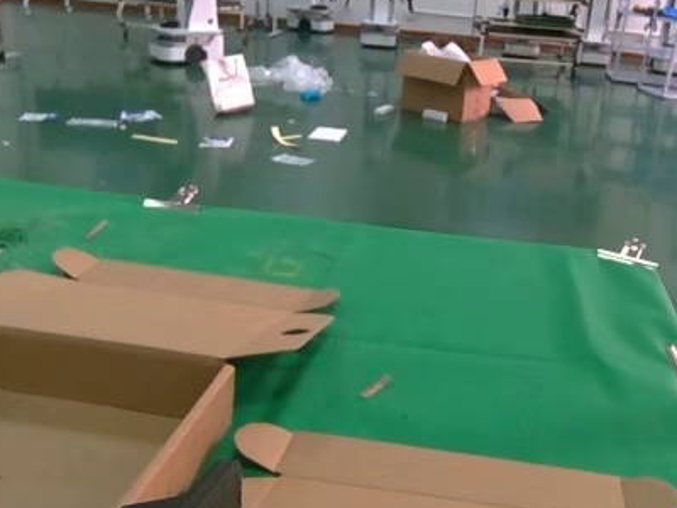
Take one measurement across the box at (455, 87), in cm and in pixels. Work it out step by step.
Actual size: about 63.3 cm
Opposite edges: (403, 82), (492, 92)
Size in pixels = sqrt((492 - 403)^2 + (92 - 82)^2) = 90 px
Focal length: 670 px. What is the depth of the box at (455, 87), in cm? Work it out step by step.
Depth = focal length * actual size / size in pixels = 670 * 63.3 / 90 = 471.2 cm
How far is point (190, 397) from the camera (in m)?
0.495
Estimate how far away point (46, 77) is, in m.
4.798
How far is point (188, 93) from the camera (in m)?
4.711
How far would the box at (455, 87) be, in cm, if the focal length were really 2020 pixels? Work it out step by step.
Depth = focal length * actual size / size in pixels = 2020 * 63.3 / 90 = 1420.7 cm
